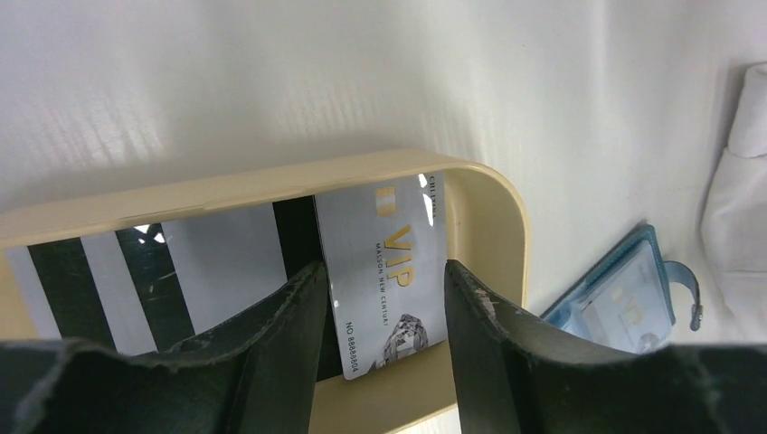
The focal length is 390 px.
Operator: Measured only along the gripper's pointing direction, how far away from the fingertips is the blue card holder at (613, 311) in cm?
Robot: 2.7 centimeters
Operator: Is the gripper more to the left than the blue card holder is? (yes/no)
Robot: yes
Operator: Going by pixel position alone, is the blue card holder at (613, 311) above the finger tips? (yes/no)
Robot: no
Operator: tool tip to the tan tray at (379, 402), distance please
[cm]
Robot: 6.0 centimeters
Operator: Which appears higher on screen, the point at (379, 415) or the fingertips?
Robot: the fingertips
